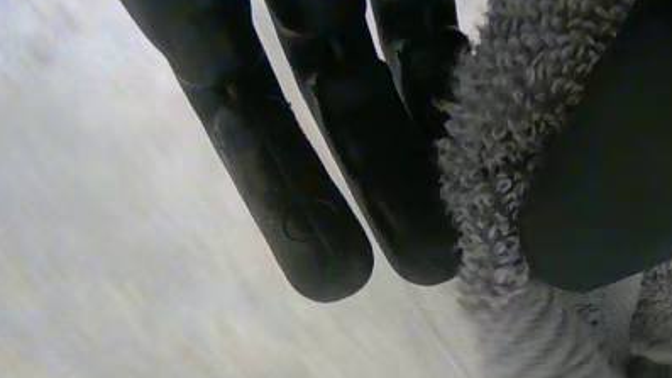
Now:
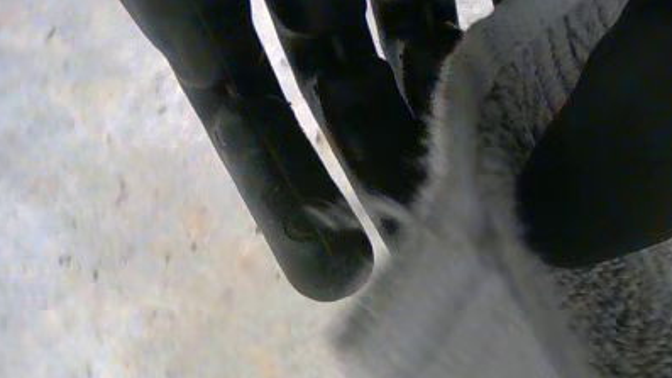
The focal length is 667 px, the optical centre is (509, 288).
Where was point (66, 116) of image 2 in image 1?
out of view
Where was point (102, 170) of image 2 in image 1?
out of view
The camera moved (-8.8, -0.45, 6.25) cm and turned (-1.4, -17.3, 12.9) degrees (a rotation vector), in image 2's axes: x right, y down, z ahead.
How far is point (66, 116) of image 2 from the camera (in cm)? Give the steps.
Match in image 1: out of view, so can't triangulate
Estimated depth ≈ 62.1 cm
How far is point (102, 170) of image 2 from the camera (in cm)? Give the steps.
Match in image 1: out of view, so can't triangulate
Estimated depth ≈ 61.0 cm
